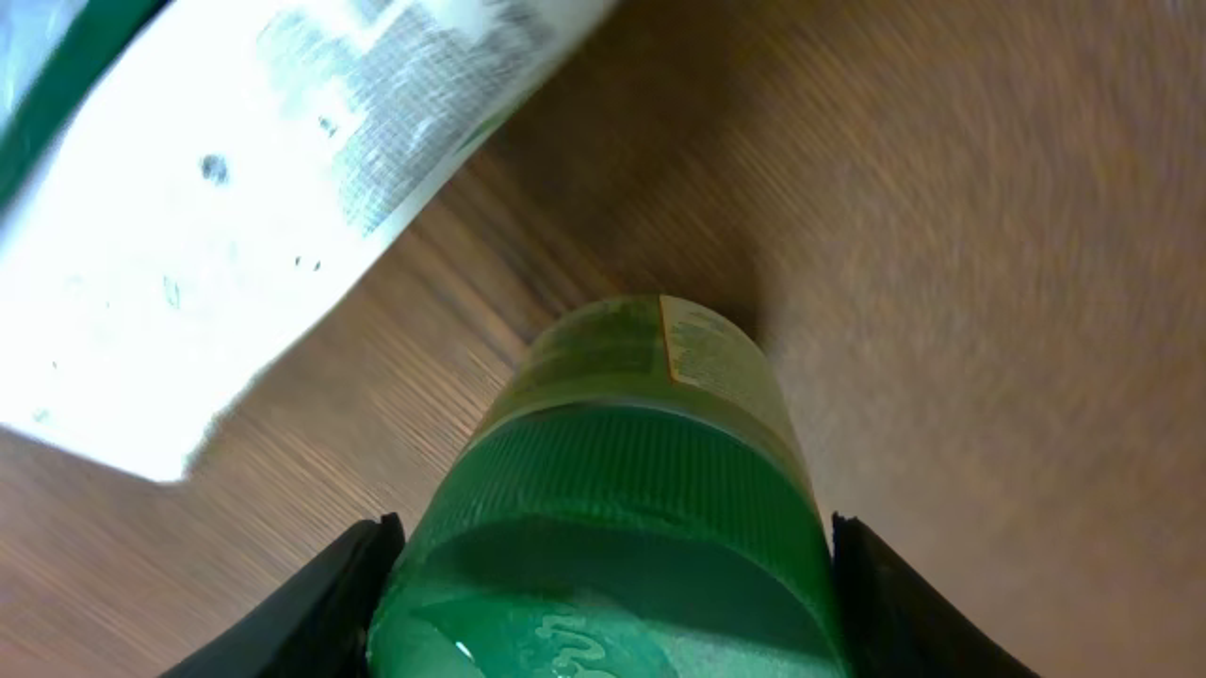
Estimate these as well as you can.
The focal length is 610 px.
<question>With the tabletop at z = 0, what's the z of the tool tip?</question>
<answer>The tips are 0.079m up.</answer>
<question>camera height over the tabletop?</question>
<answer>The camera is at 0.159m.</answer>
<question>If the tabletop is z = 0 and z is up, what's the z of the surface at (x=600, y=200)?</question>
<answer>It's 0.000m up.</answer>
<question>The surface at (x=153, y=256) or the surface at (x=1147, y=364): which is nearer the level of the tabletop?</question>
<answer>The surface at (x=1147, y=364) is lower.</answer>
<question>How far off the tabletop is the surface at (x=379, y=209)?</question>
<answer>Its height is 0.036m.</answer>
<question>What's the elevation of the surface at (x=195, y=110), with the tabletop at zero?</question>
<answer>Its height is 0.038m.</answer>
